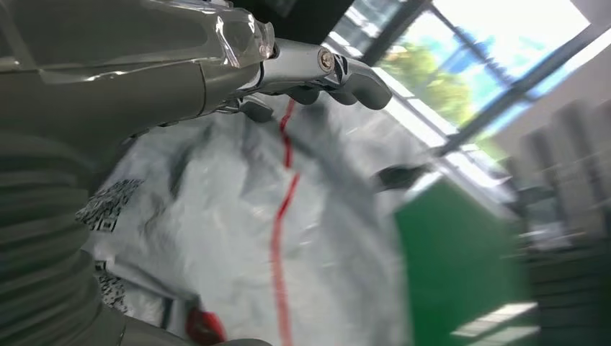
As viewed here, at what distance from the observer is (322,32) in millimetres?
325
